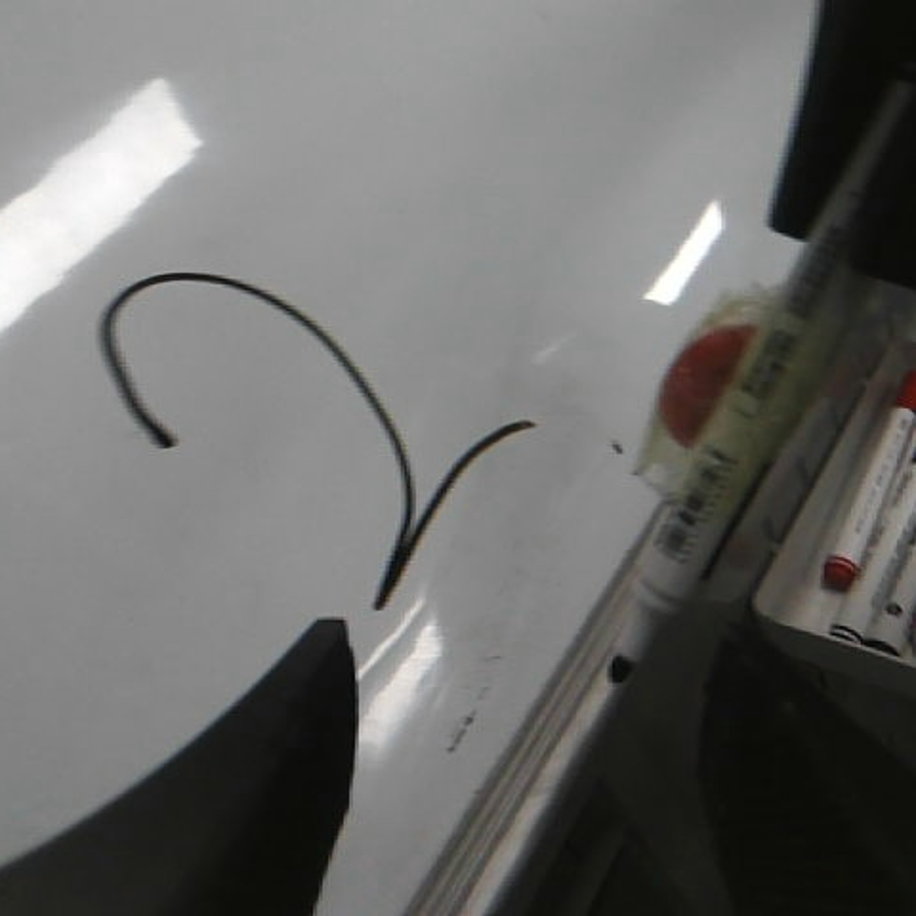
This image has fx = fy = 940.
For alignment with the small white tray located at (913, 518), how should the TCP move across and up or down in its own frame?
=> Right 18.1cm / down 12.4cm.
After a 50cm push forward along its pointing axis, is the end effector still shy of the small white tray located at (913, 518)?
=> Nope.
